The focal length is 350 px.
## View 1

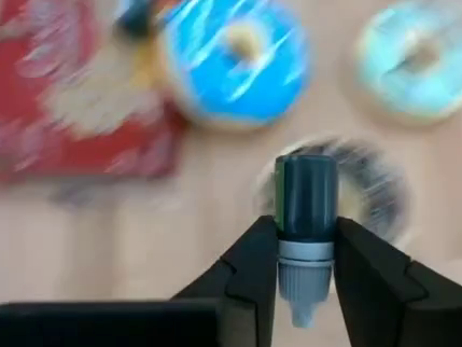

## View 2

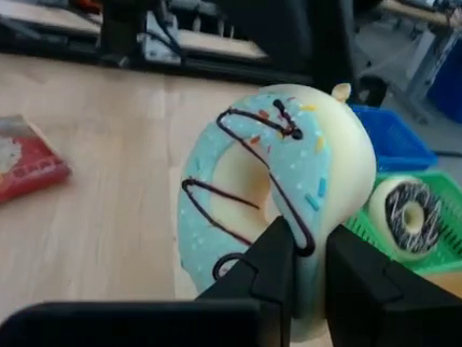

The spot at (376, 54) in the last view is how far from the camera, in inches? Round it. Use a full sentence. The distance from the camera to the spot at (376, 54) in the last view is 136 in.
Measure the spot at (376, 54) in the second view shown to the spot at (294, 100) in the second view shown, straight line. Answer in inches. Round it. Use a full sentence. The estimated distance from the spot at (294, 100) in the second view shown to the spot at (376, 54) in the second view shown is 152 in.
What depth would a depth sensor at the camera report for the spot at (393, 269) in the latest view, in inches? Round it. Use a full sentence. The spot at (393, 269) in the latest view sits 3 in from the camera.
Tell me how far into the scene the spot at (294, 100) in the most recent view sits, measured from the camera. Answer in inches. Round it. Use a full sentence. Along the camera's viewing axis, the spot at (294, 100) in the most recent view is 4 in out.
